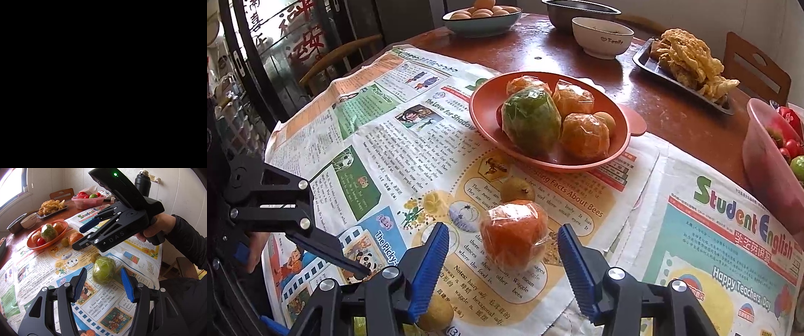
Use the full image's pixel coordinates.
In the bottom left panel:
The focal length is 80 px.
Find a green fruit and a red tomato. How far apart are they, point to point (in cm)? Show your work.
Green fruit: at (104, 270), depth ≈ 11.4 cm
Red tomato: at (41, 241), depth ≈ 17.5 cm
Difference across the image ≈ 18.6 cm
Depth difference = 17.5 - 11.4 = 6.1 cm
Straight-line distance = sqrt(difference across the image^2 + depth difference^2) = sqrt(18.6^2 + 6.1^2) = 19.6 cm
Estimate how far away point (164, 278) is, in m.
0.83
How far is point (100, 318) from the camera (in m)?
0.09
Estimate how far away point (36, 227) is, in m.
0.29
